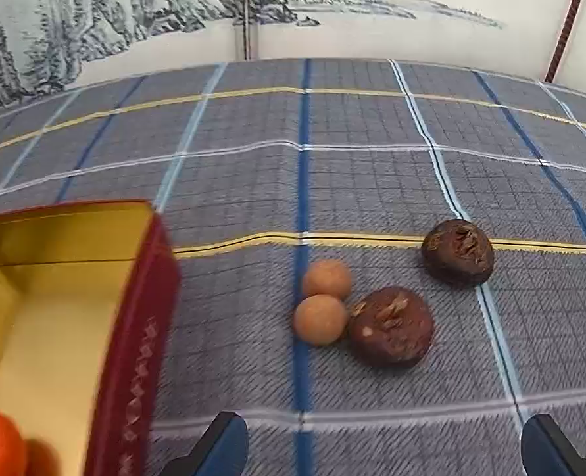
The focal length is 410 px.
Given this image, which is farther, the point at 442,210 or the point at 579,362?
the point at 442,210

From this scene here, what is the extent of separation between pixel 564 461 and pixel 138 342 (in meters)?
0.165

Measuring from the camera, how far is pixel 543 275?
0.218 meters

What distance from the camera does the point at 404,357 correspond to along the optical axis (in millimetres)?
167

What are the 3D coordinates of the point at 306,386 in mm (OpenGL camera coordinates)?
(5, -68, -178)

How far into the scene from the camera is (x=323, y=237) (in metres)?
0.246

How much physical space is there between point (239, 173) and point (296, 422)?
7.42 inches

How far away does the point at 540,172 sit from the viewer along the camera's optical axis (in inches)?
11.74

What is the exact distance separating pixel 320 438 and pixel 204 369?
0.215 ft

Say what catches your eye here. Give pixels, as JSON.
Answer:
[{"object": "tin", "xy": [21, 336]}]

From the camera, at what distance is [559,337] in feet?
0.608

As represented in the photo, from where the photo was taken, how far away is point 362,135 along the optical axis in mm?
331

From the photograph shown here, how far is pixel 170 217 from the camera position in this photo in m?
0.269

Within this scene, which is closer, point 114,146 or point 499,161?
point 499,161

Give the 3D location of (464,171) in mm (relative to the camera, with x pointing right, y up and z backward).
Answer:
(131, 56, -293)

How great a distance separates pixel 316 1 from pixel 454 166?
15.31 inches

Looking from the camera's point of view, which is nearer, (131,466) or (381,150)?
(131,466)

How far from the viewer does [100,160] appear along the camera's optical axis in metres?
0.336
